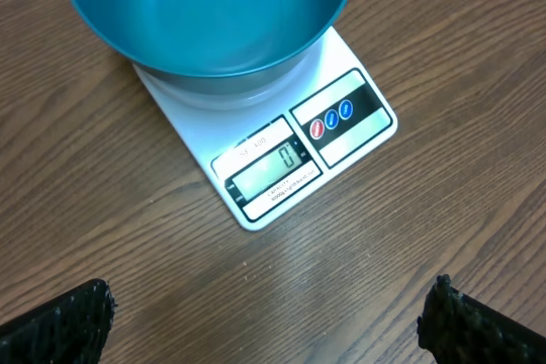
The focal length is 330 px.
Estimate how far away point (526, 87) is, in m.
0.294
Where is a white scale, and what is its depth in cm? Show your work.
Pixel: (275, 138)
Edge pixels: (191, 153), (347, 46)
Size in pixels = √((347 − 191)² + (153 − 46)²) = 189 px
Physical size ≈ 15.0 cm
Distance = focal length × physical size ÷ size in pixels = 330 × 15.0 ÷ 189 = 26.2 cm
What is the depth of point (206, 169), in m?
0.242
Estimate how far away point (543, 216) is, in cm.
27.5
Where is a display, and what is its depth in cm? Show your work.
Pixel: (279, 162)
Edge pixels: (239, 190), (294, 151)
Size in pixels = √((294 − 239)² + (190 − 151)²) = 67 px
Physical size ≈ 5.0 cm
Distance = focal length × physical size ÷ size in pixels = 330 × 5.0 ÷ 67 = 24.6 cm
